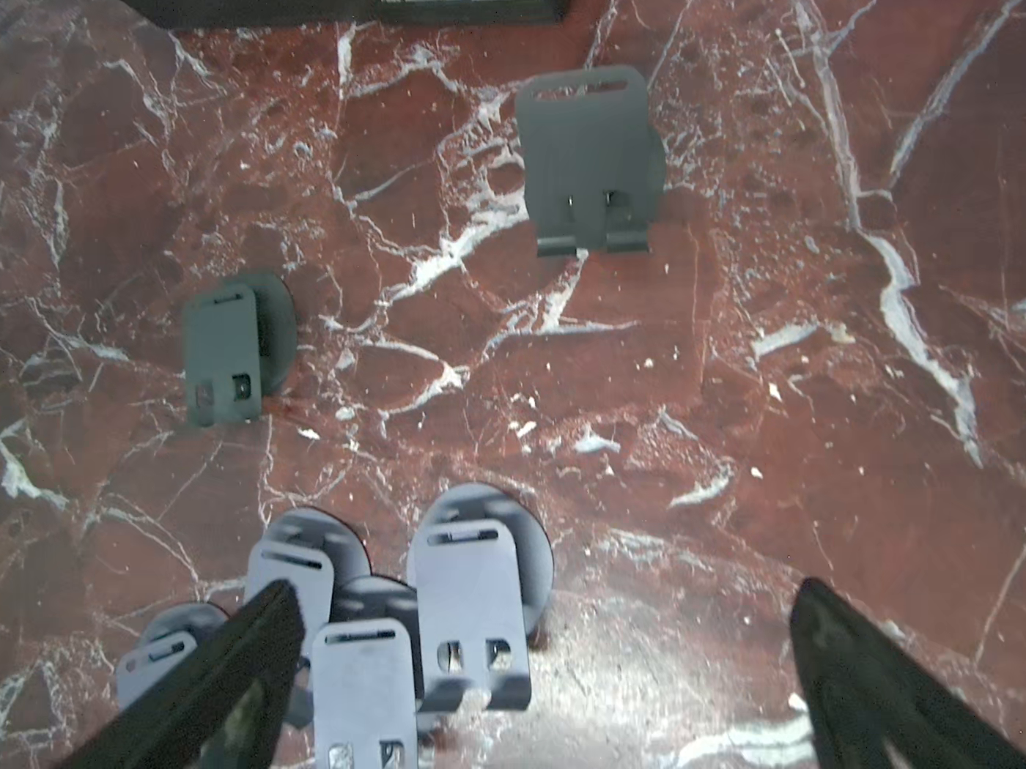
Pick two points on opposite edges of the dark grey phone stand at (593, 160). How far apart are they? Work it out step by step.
True size ≈ 8.4 cm
Endpoints: (583, 69), (603, 249)
Size in the image = √((603 - 583)² + (249 - 69)²) = 181 px
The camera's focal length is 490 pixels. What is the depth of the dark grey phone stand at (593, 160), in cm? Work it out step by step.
Distance = focal length · true size / size in the image = 490 · 8.4 / 181 = 22.7 cm
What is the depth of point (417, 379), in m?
0.305
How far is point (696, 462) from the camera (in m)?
0.264
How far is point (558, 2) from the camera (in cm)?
29.4
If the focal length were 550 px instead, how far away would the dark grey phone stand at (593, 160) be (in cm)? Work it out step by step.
Distance = focal length · true size / size in the image = 550 · 8.4 / 181 = 25.5 cm
